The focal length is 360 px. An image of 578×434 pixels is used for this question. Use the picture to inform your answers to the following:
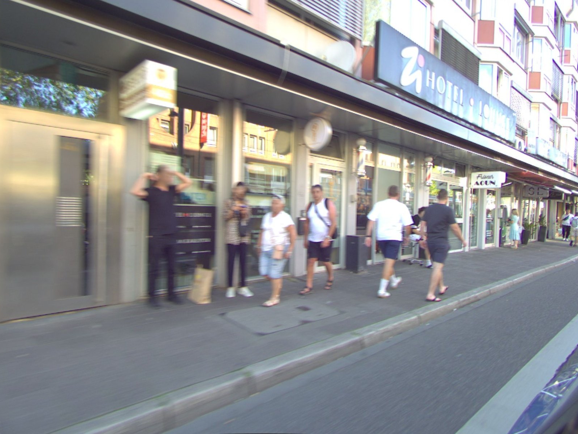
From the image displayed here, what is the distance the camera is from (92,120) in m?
4.26

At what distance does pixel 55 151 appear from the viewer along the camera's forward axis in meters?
4.01

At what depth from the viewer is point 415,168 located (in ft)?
33.7

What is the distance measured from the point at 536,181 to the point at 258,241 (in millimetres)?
16712

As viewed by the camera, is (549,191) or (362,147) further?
(549,191)

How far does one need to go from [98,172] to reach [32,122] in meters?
0.86

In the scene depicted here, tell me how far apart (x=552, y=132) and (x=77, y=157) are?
71.8ft

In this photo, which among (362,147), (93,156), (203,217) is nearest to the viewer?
(93,156)

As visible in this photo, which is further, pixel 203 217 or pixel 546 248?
pixel 546 248

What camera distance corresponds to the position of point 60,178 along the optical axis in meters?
4.08

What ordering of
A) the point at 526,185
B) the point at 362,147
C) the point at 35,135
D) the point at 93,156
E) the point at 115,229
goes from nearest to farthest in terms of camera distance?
1. the point at 35,135
2. the point at 93,156
3. the point at 115,229
4. the point at 362,147
5. the point at 526,185

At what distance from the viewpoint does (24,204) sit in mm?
3819

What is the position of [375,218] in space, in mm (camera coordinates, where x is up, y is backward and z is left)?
(-29, -6278, -1469)

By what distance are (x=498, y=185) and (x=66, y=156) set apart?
1546 centimetres

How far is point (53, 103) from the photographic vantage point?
13.4ft

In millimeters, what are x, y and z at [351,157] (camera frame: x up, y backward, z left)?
(1267, -8082, -1373)

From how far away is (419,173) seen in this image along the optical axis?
10.4 metres

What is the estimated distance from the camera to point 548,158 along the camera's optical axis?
18295 millimetres

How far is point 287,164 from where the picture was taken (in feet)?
22.9

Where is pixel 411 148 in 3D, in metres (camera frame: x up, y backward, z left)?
(1.82, -10.07, -3.33)

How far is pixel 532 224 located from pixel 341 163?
14.2m

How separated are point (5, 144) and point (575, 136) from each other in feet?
93.5

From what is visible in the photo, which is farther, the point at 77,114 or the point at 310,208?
the point at 310,208
